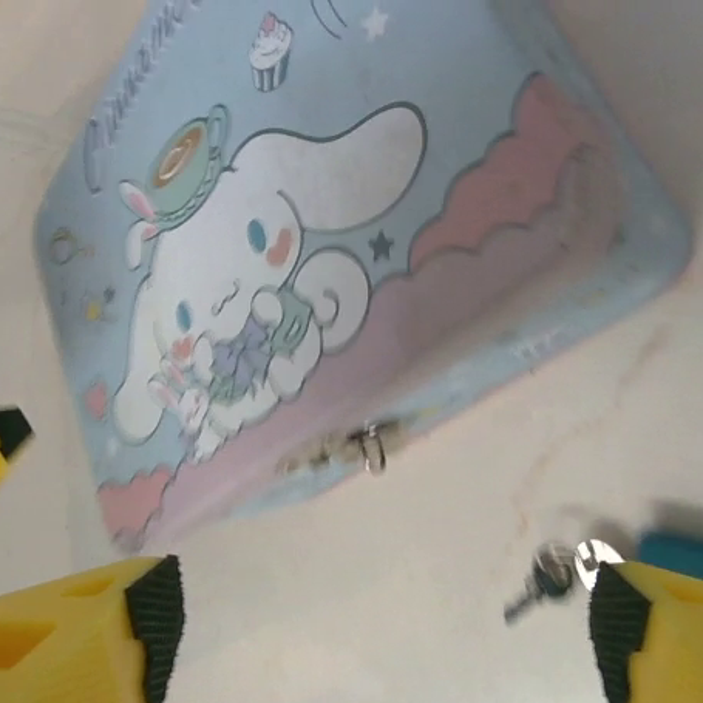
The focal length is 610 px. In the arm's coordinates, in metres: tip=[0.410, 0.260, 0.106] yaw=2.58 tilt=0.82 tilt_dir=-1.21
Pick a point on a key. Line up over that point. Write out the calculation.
Key: pixel (552, 580)
Going straight down, the gripper lands at: (603, 494)
Error right in the picture ≈ -0.015 m
Error up in the picture ≈ -0.027 m
Picture right, in the arm's axes = (cos(yaw), sin(yaw)) = (cos(2.58), sin(2.58)) = (-0.846, 0.533)
Picture up, in the arm's axes = (-sin(yaw), cos(yaw)) = (-0.533, -0.846)
Move = error right · picture right + error up · picture up = -0.015 · (-0.846, 0.533) + (-0.027) · (-0.533, -0.846) = (0.027, 0.015) m
Target = tip + move = (0.410, 0.260) + (0.027, 0.015) = (0.437, 0.275) m
Length of the move = √(0.027² + 0.015²) = 0.031 m
Already lined up (within 0.02 m)? 0.031 ≥ 0.02, so no
